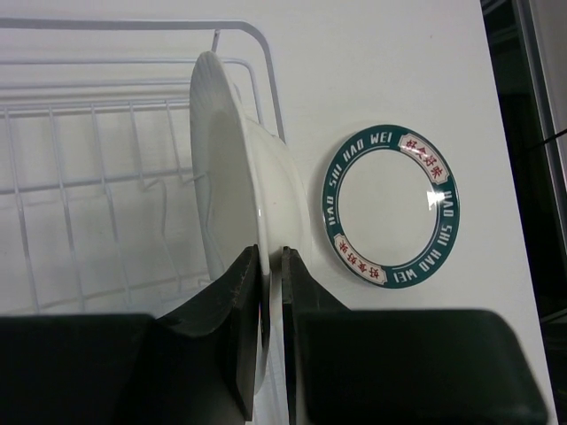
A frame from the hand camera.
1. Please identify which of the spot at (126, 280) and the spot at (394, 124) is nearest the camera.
Between the spot at (126, 280) and the spot at (394, 124), the one that comes first in depth is the spot at (126, 280).
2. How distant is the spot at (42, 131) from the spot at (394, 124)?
The distance from the spot at (394, 124) to the spot at (42, 131) is 0.339 m.
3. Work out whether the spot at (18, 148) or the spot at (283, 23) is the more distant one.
Comparing the spot at (18, 148) with the spot at (283, 23), the object at greater depth is the spot at (283, 23).
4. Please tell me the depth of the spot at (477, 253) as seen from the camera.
From the viewpoint of this photo, the spot at (477, 253) is 0.431 m away.
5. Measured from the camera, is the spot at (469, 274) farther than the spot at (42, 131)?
yes
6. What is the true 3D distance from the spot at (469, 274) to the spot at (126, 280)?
The spot at (469, 274) and the spot at (126, 280) are 0.384 m apart.
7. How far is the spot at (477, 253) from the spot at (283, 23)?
From the spot at (477, 253) to the spot at (283, 23) it is 0.355 m.
